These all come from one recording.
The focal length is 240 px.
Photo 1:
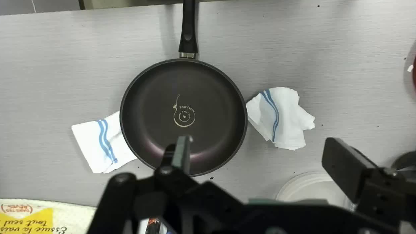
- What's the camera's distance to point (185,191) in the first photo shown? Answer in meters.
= 0.096
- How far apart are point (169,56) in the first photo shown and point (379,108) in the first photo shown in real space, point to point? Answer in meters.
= 0.563
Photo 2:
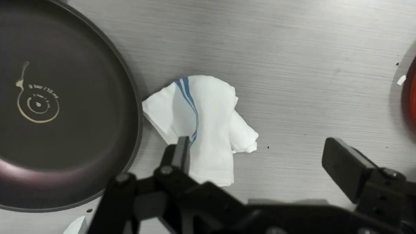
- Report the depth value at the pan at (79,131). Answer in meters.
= 0.386
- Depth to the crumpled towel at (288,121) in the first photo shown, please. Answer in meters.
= 0.655
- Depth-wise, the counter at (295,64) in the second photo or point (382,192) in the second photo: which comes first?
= point (382,192) in the second photo
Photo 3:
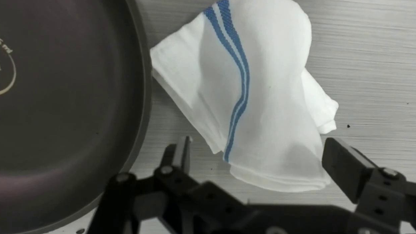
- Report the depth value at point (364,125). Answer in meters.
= 0.276
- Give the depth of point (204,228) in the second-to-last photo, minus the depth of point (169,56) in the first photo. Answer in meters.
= -0.503
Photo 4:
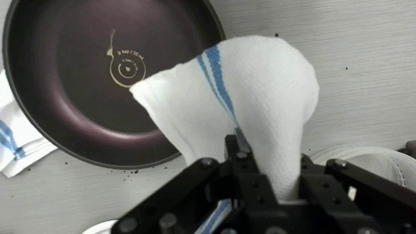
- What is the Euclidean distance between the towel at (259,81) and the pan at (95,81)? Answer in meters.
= 0.352
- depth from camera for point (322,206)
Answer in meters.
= 0.087
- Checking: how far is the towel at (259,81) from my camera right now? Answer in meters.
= 0.129
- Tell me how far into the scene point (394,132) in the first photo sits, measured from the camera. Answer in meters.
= 0.665
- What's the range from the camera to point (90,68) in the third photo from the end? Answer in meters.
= 0.356
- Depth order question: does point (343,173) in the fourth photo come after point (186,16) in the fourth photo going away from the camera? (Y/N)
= N.
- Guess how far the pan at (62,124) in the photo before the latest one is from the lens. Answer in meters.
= 0.248
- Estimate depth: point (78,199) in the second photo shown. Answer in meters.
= 0.375
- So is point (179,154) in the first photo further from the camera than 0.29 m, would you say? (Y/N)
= N.
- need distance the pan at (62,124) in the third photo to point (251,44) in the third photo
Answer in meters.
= 0.201
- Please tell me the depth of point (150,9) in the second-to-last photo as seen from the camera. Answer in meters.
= 0.220
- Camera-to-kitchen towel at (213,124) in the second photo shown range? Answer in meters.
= 0.358
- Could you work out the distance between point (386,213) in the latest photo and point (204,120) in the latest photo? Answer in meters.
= 0.112
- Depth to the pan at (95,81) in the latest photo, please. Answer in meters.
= 0.407
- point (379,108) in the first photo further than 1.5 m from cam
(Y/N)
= N.
